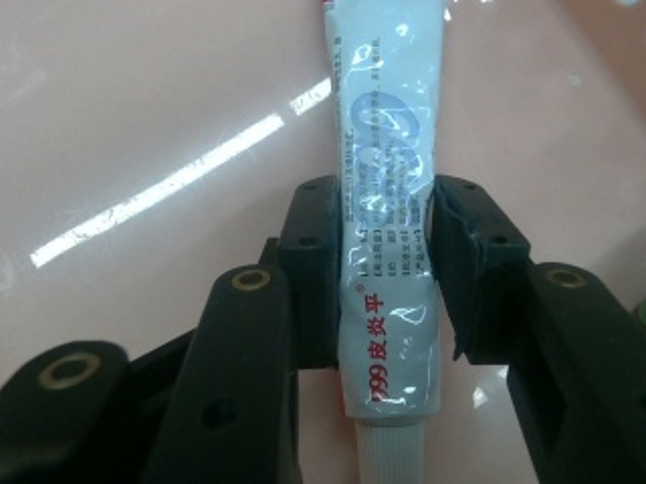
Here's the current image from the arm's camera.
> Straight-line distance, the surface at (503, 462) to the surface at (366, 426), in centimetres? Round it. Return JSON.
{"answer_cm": 4}
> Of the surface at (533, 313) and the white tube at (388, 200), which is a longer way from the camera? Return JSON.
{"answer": "white tube at (388, 200)"}
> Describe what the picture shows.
A black gripper holds a white tube with red lettering and a ribbed white cap over a shiny, pale pinkish surface.
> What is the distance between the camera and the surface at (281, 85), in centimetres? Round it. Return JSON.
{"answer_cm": 11}
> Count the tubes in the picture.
One tube
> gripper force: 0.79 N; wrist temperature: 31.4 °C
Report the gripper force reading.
The gripper force is 0.79 N.
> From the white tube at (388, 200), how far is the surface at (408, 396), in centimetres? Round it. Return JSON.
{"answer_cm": 4}
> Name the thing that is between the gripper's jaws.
A white tube with red and dark printing
